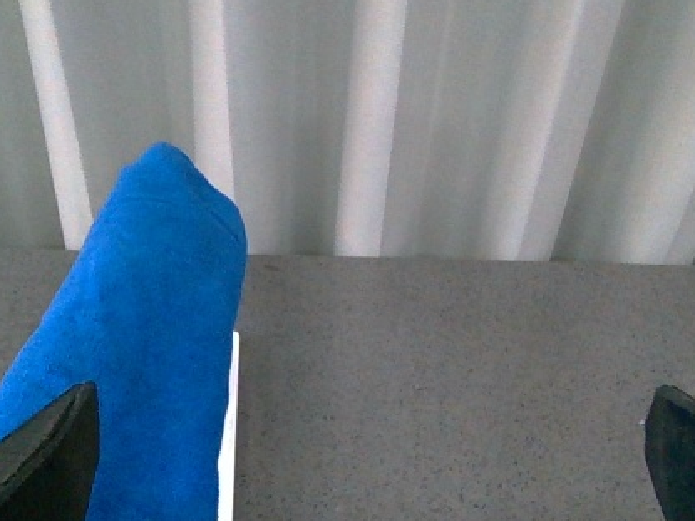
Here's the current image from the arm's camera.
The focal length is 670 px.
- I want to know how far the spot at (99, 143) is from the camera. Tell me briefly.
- 61.8 cm or so.
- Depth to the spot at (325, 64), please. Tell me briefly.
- Approximately 61.6 cm.
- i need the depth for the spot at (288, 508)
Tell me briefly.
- The depth is 42.1 cm.
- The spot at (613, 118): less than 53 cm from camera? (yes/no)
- No
